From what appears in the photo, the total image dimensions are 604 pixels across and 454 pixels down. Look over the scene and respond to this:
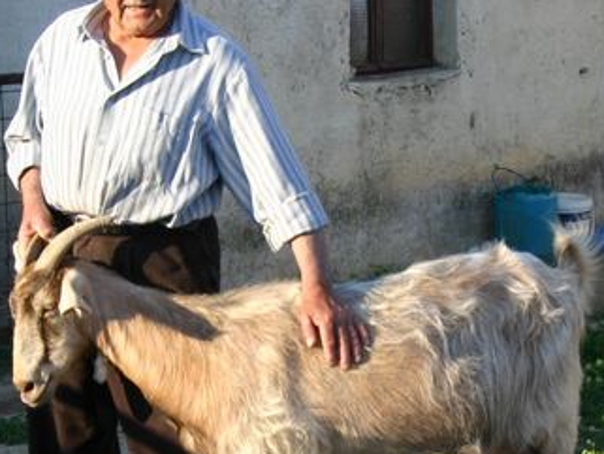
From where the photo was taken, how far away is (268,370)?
197 inches

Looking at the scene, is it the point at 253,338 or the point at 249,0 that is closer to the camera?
the point at 253,338

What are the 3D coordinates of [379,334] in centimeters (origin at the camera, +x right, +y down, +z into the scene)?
(21, 30, 514)

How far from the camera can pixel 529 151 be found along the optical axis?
1220 centimetres

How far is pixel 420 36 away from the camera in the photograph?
38.8 ft

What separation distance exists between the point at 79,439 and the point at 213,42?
1182 mm

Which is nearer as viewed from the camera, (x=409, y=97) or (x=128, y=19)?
(x=128, y=19)

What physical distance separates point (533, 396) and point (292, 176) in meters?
1.02

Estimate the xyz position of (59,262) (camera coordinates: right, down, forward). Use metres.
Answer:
(-0.63, 0.09, 4.85)

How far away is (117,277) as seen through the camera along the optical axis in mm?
4966

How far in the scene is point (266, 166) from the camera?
4938 mm

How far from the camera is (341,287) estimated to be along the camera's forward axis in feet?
17.2

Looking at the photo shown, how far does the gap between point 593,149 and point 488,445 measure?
7580 millimetres

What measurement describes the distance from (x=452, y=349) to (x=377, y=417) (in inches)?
11.8

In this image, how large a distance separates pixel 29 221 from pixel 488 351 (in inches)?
52.6

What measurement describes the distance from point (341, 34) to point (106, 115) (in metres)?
5.98

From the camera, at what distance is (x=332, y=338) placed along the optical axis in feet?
16.4

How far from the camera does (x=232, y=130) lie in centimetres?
500

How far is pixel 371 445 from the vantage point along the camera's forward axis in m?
5.12

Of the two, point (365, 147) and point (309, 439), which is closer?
point (309, 439)

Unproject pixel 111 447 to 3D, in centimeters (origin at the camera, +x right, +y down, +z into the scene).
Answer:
(-55, 63, 535)
